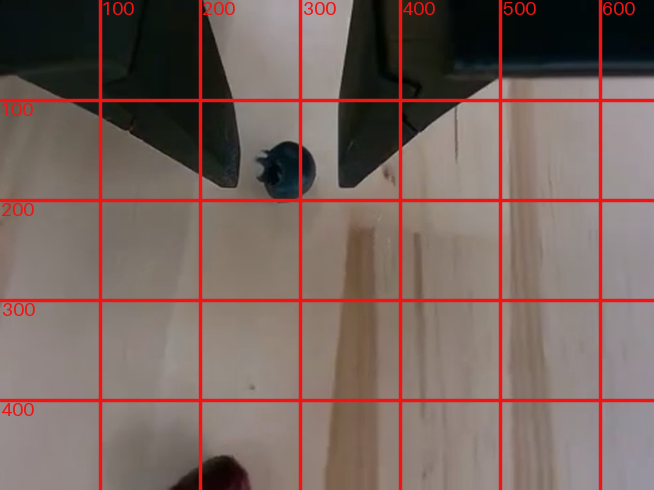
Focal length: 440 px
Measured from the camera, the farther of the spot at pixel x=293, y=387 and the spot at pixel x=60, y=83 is the spot at pixel x=293, y=387.
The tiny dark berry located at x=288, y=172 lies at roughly 12 cm from the camera.
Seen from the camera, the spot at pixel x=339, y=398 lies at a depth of 11 cm.
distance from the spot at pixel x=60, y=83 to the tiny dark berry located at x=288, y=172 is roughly 6 cm
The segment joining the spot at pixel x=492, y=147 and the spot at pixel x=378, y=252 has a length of 5 cm.
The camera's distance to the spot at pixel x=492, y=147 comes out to 13 cm.
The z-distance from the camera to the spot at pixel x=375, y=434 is 11 cm.
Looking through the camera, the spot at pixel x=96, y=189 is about 12 cm away.
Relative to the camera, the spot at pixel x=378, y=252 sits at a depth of 12 cm.
